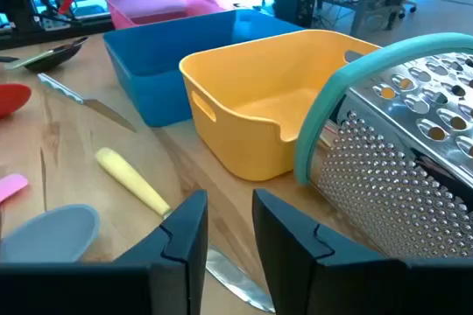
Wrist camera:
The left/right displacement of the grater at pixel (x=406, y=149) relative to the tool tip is 9.5 centimetres to the right.
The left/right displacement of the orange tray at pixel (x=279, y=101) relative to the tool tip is 8.0 centimetres to the right.
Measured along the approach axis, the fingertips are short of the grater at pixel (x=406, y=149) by 4.7 centimetres.
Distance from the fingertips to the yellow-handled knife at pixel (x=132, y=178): 16.6 centimetres.
